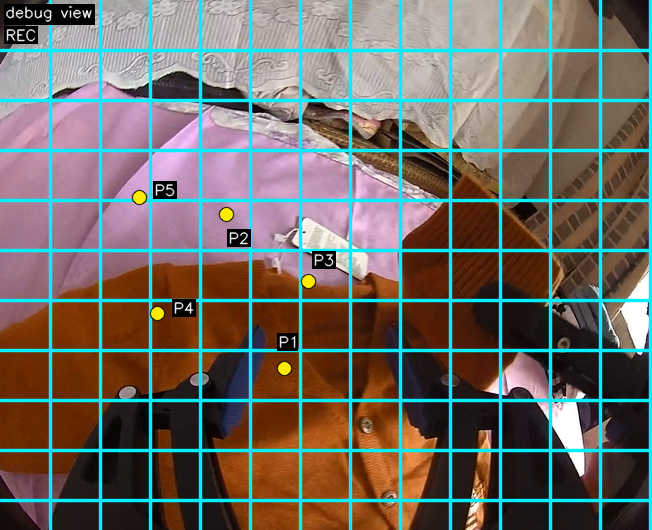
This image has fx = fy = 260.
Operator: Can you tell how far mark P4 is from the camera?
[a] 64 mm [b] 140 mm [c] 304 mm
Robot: [b] 140 mm
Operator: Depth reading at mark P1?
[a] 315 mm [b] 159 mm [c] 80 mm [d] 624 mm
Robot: [b] 159 mm
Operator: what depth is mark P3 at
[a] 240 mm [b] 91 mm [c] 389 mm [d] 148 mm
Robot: [a] 240 mm
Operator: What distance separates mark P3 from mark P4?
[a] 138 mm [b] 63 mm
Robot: [a] 138 mm
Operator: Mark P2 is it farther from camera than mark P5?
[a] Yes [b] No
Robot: [a] Yes
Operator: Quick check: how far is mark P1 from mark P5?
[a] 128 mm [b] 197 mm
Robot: [b] 197 mm
